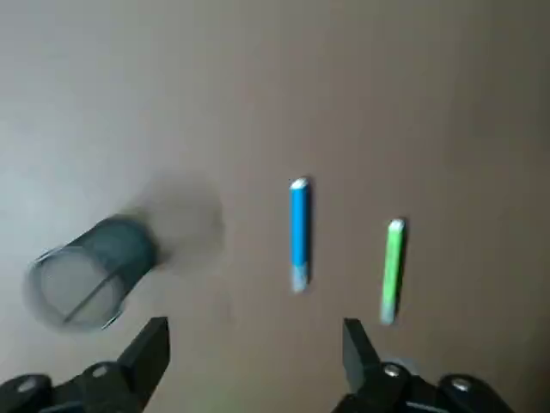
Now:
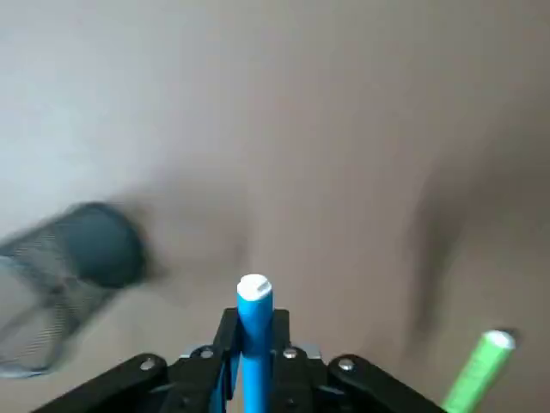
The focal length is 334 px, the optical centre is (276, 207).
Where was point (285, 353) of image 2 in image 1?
on the gripper
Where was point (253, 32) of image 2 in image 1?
[158, 82]
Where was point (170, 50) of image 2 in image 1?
[106, 108]
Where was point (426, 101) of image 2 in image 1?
[278, 96]
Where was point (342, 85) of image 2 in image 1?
[224, 101]
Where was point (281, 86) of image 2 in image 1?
[186, 112]
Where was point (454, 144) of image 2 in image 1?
[305, 118]
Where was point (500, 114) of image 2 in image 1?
[324, 92]
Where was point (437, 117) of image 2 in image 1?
[289, 104]
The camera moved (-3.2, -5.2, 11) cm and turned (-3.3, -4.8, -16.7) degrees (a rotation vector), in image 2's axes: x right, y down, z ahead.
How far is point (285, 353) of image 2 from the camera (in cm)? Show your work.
Match in image 1: it moves with the camera, so can't triangulate
Depth ≈ 10.8 cm
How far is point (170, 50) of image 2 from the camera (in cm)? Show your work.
Match in image 1: (106, 108)
Lens distortion: small
Corrected for the turn = (106, 108) rotated by (3.3, 4.8, 16.7) degrees = (173, 50)
Parallax in x = 173 - 170 = 3 px, too small to triangulate
Depth ≈ 23.0 cm
